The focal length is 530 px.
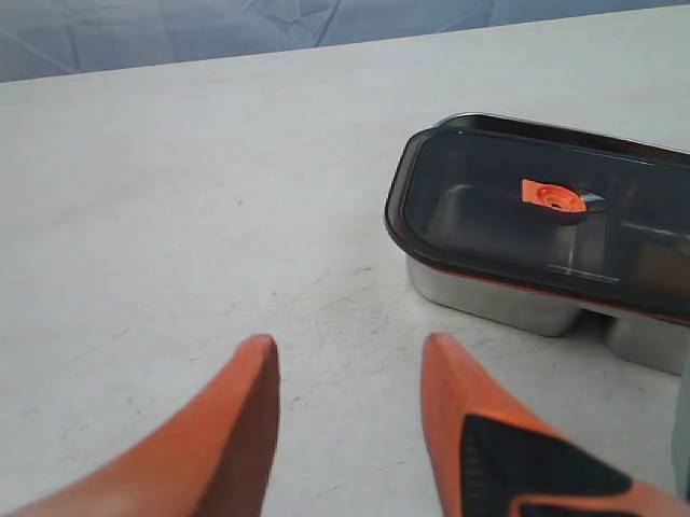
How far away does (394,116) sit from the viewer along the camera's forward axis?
51.8 centimetres

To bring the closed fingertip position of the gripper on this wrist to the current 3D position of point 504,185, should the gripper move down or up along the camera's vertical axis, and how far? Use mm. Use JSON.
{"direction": "up", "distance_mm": 63}

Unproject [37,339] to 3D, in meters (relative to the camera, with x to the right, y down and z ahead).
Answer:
(-0.199, 0.068, 0.348)

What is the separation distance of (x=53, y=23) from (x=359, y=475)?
597mm

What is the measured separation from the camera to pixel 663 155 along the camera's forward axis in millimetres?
379

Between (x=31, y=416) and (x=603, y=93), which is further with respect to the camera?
(x=603, y=93)

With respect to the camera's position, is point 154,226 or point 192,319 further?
point 154,226

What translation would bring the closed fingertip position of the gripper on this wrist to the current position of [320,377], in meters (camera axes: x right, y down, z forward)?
(-0.016, 0.056, 0.209)

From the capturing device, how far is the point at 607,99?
0.532 metres

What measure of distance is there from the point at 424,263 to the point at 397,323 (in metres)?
0.063

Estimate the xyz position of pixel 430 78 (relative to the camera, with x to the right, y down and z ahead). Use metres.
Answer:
(0.092, -0.167, 0.566)

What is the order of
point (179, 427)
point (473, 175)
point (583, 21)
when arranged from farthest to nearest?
1. point (583, 21)
2. point (473, 175)
3. point (179, 427)

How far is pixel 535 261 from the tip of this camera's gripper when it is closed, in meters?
0.206

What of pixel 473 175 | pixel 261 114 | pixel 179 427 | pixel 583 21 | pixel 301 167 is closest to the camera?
pixel 179 427

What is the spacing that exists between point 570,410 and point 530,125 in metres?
0.199

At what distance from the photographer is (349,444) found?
302mm

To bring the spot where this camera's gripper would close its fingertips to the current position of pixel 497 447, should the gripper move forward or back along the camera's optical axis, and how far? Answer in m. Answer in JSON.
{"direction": "back", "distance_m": 0.046}

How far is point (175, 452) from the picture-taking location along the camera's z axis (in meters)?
0.073

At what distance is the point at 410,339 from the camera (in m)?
0.347

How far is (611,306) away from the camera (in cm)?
27.7

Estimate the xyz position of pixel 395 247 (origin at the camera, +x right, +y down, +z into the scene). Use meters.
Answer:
(0.039, 0.009, 0.402)

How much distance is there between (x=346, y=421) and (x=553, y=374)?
131 mm

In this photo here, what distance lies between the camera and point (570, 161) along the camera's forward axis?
0.356 metres

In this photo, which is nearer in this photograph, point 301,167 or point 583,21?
point 301,167

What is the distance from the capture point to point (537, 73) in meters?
0.569

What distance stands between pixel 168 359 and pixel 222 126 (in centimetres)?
25.0

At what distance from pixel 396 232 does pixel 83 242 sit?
24.6 cm
